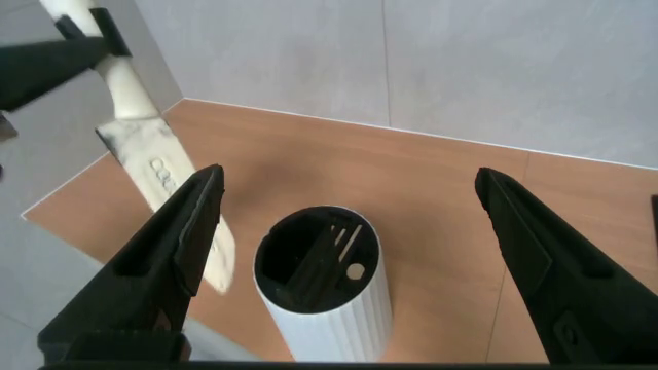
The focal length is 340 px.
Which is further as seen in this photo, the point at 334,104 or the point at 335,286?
the point at 334,104

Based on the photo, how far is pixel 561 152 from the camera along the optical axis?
68.8cm

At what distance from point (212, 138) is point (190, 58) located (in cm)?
29.6

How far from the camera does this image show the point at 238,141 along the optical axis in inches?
39.45

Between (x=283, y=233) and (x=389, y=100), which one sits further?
(x=389, y=100)

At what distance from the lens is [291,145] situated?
93.1cm

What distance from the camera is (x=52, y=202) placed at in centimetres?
94.1

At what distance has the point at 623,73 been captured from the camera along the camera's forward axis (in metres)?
0.544

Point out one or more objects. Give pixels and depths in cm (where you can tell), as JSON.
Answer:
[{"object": "knife", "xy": [155, 169]}, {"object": "holder", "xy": [328, 293], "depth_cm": 35.1}]

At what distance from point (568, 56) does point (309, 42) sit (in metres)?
0.535

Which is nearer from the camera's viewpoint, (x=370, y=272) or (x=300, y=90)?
(x=370, y=272)

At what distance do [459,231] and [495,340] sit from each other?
0.200 metres

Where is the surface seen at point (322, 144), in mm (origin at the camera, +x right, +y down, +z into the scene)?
(-11, -107, 907)

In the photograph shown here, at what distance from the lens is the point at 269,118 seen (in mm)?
1038

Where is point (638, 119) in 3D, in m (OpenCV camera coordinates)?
(0.552, -0.113, 0.580)

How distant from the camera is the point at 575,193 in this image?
0.633m

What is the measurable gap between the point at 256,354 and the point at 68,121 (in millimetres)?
862

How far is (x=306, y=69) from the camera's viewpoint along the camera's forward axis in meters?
0.880
